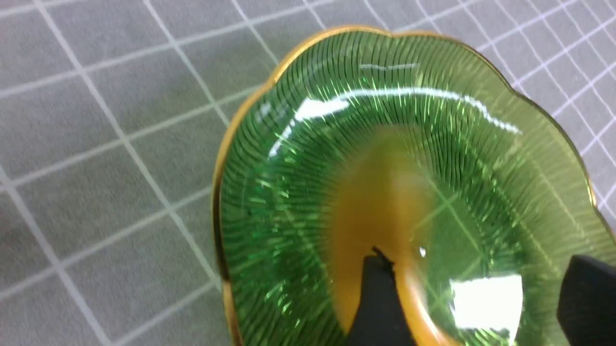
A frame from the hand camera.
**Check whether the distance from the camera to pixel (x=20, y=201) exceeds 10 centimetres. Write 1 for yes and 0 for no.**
1

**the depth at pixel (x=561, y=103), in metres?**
~0.388 metres

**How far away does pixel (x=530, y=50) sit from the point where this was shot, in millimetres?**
~396 millimetres

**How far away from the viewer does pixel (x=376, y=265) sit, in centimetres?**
~10.8 centimetres

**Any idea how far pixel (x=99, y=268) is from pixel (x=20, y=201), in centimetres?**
~4.1 centimetres

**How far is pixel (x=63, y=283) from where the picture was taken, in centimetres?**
~17.0 centimetres

